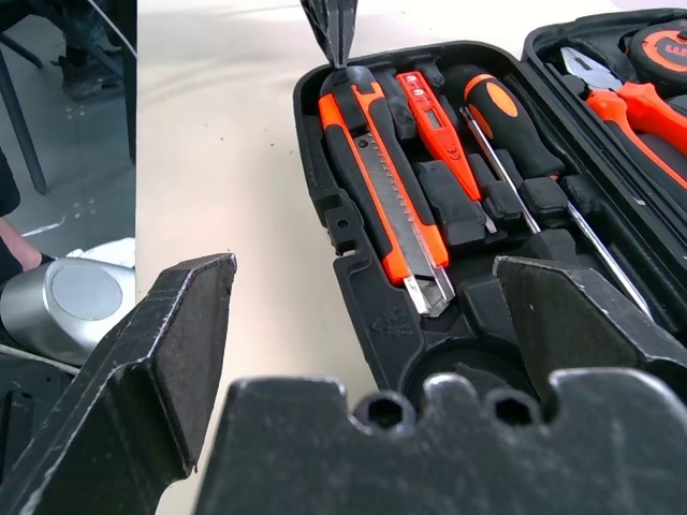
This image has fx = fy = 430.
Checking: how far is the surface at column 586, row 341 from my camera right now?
I'd estimate 0.069 meters.
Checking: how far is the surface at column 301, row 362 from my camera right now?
I'd estimate 0.190 meters.
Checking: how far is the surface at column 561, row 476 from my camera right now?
I'd estimate 0.043 meters.
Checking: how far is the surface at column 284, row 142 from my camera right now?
I'd estimate 0.272 meters.
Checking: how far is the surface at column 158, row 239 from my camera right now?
I'd estimate 0.232 meters.
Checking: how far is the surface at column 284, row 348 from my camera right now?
I'd estimate 0.195 meters.
